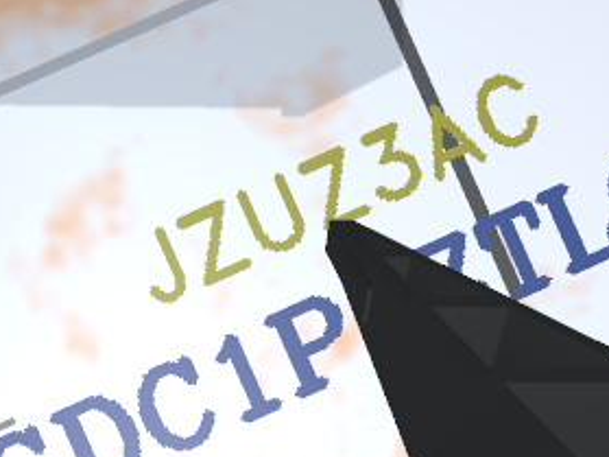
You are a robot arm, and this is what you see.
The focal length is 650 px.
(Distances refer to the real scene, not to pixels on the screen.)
Judging from the image, how far is pixel (x=420, y=49) from pixel (x=352, y=36)?
-> 0.018 m
How far does pixel (x=352, y=36) lie from the point of view of this shot?
[A] 0.173 m
[B] 0.107 m
[C] 0.067 m
[D] 0.278 m
-> A
Estimate the real-world distance between pixel (x=466, y=71) and pixel (x=487, y=103).
-> 0.010 m
Is the separation between pixel (x=466, y=71) and the camera under 0.1 m?
[A] No
[B] Yes
-> A
Please tell me the depth of pixel (x=487, y=103) as seen from the camera.
[A] 0.337 m
[B] 0.183 m
[C] 0.621 m
-> B
Can you tell how far pixel (x=326, y=123) is from the camera?
[A] 0.036 m
[B] 0.173 m
[C] 0.079 m
-> B
